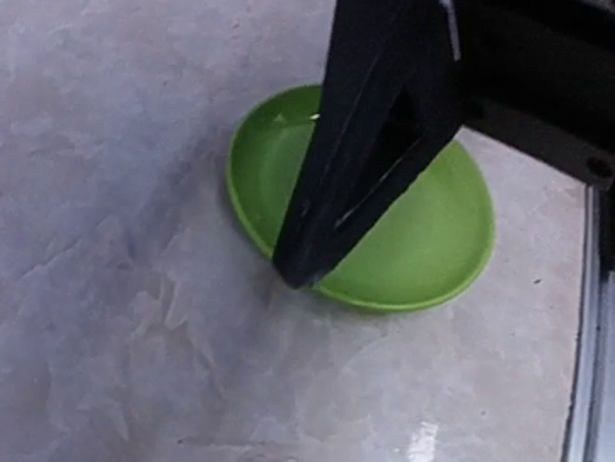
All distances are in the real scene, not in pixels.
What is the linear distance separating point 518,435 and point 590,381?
0.208 feet

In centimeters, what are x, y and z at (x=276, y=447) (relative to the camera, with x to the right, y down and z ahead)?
(-1.2, 9.2, 24.6)

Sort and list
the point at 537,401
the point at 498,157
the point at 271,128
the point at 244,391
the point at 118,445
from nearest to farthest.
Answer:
the point at 118,445, the point at 244,391, the point at 537,401, the point at 271,128, the point at 498,157

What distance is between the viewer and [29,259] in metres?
0.265

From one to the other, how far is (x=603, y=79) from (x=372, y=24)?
53mm

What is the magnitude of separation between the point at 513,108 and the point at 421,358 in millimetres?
167

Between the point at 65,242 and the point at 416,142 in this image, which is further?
the point at 65,242

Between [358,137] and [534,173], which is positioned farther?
[534,173]

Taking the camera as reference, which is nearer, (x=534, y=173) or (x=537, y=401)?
(x=537, y=401)

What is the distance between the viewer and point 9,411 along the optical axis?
0.733 feet

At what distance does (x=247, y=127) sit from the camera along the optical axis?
32.2 cm

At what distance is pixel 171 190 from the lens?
30.8 centimetres

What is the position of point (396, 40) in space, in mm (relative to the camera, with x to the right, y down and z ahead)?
(19, -40, 122)

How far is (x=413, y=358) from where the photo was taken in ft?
0.941

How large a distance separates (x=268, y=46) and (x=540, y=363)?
26.1 centimetres

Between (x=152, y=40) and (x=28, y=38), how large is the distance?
3.23 inches

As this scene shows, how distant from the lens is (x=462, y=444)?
10.55 inches

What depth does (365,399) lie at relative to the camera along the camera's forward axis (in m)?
0.269

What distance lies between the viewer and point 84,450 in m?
0.224

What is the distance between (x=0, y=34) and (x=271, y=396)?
28.9cm

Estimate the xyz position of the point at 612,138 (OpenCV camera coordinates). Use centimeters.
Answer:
(7.5, -2.4, 13.6)

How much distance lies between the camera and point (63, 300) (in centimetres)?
25.8

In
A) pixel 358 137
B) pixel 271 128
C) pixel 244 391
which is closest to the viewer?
pixel 358 137
